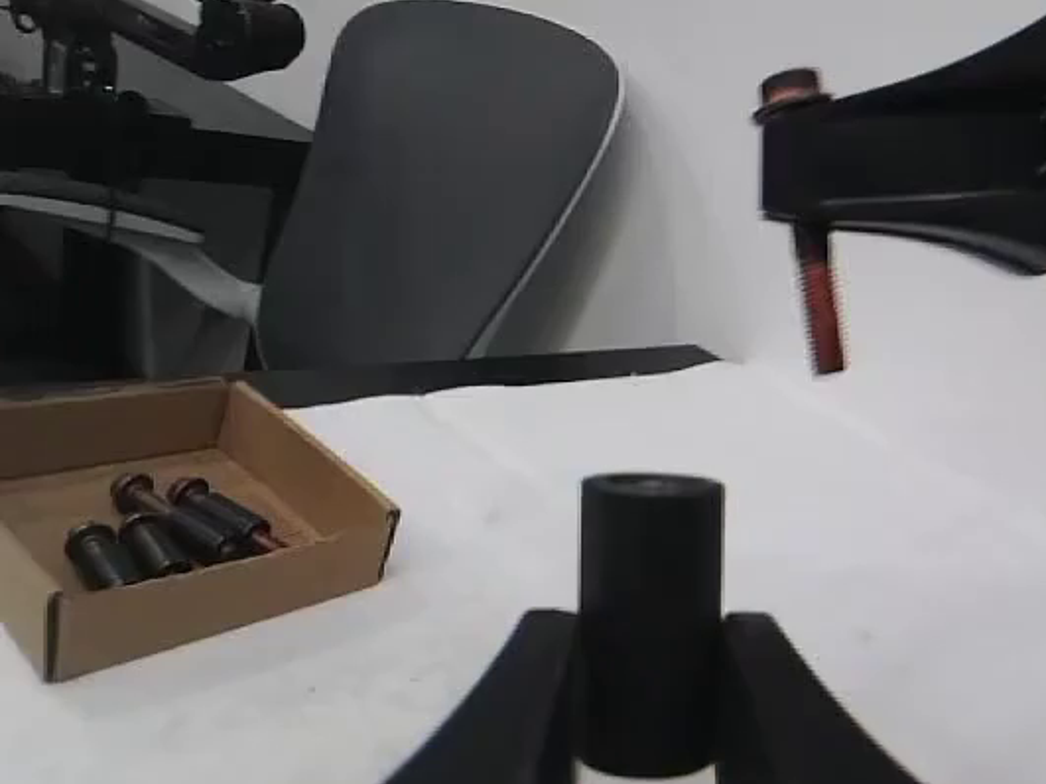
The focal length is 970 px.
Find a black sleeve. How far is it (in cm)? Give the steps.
Position in the image: (651, 613)
Edges: (579, 624), (719, 626)
Size in the image = sqrt((719 - 579)**2 + (626 - 624)**2) = 140 px
Actual size ~ 1.6 cm
Depth = focal length * actual size / size in the image = 970 * 1.6 / 140 = 11.1 cm
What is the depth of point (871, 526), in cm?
70.0
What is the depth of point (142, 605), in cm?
37.5
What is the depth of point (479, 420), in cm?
68.5
